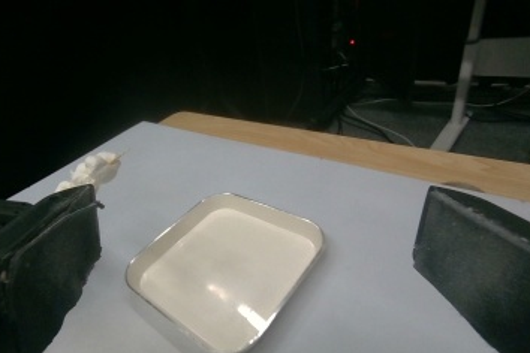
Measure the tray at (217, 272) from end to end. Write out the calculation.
Real size ≈ 14.6 cm
Edge pixels: (176, 323), (269, 206)
Size in the image = √((269 − 176)² + (323 − 206)²) = 149 px
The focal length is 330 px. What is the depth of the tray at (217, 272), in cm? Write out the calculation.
Depth = focal length × real size ÷ size in the image = 330 × 14.6 ÷ 149 = 32.3 cm
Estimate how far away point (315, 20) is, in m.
1.403
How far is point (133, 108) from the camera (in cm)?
108.5
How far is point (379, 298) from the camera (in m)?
0.252
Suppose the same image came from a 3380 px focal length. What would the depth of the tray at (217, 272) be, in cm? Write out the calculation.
Depth = focal length × real size ÷ size in the image = 3380 × 14.6 ÷ 149 = 331.2 cm
